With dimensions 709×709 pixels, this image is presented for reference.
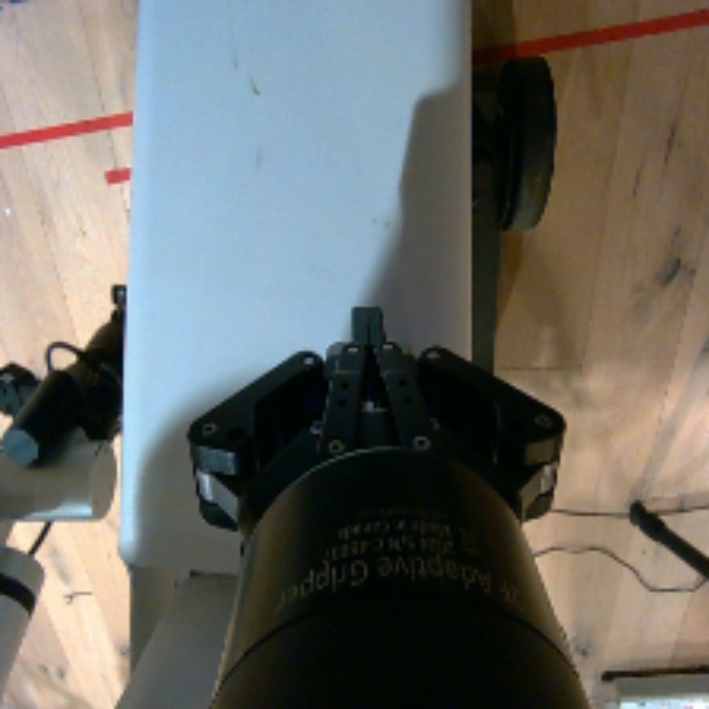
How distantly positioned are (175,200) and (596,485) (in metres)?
0.914

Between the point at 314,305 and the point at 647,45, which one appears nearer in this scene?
the point at 314,305

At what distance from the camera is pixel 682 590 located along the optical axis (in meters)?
0.953

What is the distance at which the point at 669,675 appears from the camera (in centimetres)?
103.6

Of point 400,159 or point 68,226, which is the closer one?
point 400,159

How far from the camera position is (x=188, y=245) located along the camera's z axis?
22.7 cm

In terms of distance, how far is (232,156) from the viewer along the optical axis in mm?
229

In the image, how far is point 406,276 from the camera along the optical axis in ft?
0.765

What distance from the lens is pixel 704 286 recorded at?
2.364 ft

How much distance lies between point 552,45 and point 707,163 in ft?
0.931

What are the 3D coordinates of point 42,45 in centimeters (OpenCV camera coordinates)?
(-47.7, -35.5, 66.4)

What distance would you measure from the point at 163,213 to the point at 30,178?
70.1cm

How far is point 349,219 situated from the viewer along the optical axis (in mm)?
231

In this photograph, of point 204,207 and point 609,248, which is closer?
point 204,207

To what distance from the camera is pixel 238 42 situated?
0.762 feet

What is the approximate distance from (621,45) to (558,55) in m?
0.087

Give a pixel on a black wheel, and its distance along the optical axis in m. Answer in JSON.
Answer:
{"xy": [514, 144], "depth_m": 0.523}

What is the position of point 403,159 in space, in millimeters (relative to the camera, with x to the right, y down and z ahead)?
(29, -78, 234)
